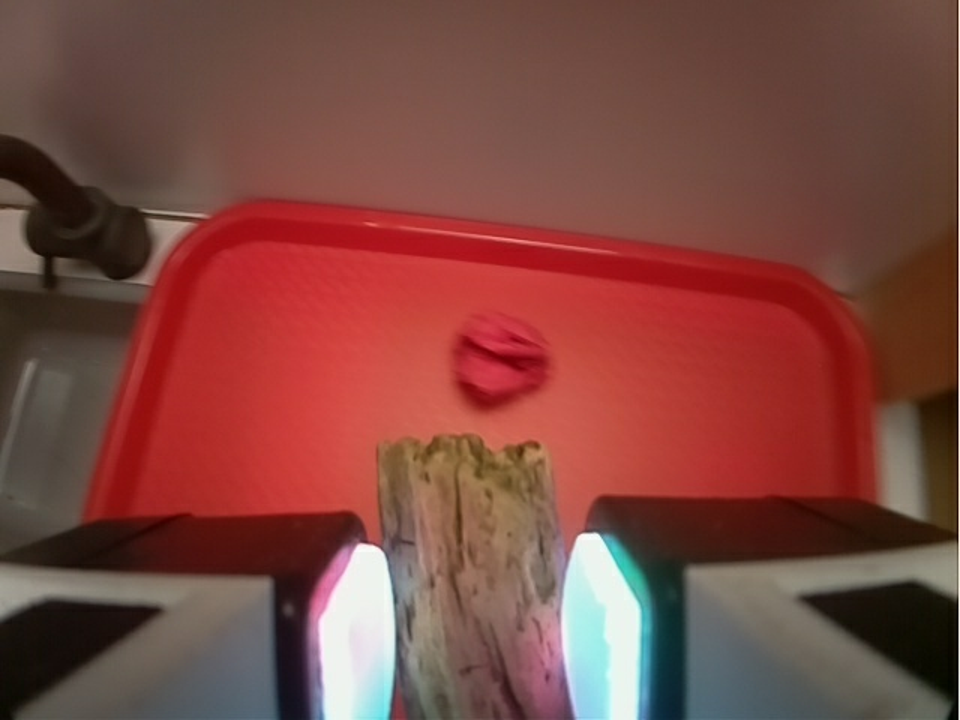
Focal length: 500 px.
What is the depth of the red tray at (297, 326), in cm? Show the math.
Actual size ≈ 45.2 cm
Edges: (130, 356), (871, 410)
Size in the image = √((871 - 130)² + (410 - 356)²) = 743 px
Distance from the camera = focal length · actual size / size in the image = 500 · 45.2 / 743 = 30.4 cm
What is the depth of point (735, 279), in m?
0.310
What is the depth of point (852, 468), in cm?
28.0
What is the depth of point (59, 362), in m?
0.313
